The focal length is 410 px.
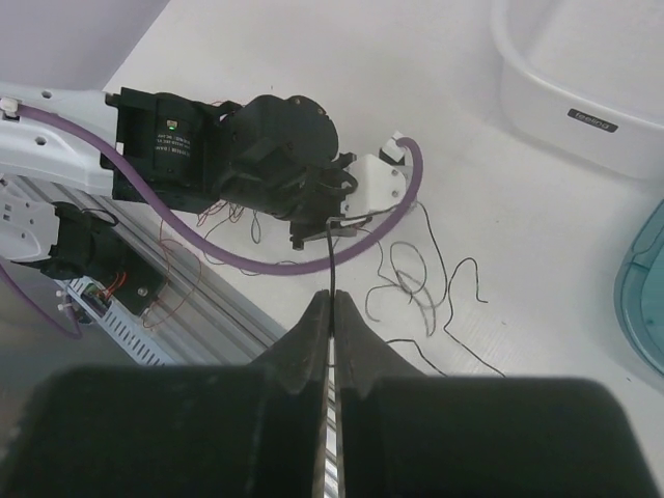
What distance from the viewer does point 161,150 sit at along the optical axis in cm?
28.5

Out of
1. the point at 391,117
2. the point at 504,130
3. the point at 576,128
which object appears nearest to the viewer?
the point at 576,128

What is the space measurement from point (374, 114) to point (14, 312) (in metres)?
0.645

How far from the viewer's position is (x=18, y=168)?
0.270 m

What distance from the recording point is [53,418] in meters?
0.031

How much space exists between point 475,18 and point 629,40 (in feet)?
0.625

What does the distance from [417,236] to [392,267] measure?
0.050 meters

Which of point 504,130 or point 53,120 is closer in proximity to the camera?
point 53,120

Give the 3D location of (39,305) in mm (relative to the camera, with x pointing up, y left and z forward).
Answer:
(-81, 464, 634)

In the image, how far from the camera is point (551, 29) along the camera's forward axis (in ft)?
1.716

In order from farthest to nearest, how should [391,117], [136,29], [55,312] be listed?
[136,29] > [55,312] > [391,117]

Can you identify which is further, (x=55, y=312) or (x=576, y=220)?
(x=55, y=312)

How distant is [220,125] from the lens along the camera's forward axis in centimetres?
30.9

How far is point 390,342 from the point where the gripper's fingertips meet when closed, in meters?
0.358

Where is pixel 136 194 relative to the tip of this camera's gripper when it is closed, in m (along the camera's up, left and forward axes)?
(0.062, 0.144, 0.148)

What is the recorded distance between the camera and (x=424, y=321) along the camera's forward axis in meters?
0.484

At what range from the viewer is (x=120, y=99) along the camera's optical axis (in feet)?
0.914

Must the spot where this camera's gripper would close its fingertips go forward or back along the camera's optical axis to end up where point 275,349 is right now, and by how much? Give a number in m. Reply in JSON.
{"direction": "back", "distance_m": 0.060}

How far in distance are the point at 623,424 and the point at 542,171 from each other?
1.724ft

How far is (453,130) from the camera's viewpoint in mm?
530

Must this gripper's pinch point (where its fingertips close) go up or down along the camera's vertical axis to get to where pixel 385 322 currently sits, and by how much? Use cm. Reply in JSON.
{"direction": "down", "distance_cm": 6.5}

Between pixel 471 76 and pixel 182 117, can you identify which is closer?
pixel 182 117

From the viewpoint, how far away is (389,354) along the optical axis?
8.7cm

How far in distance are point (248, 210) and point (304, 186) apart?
0.264 metres

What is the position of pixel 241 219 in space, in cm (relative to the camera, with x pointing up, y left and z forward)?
(5.0, 13.1, 57.8)

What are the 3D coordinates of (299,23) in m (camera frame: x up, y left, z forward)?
(0.365, 0.054, 0.635)

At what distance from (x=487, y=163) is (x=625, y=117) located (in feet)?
0.545
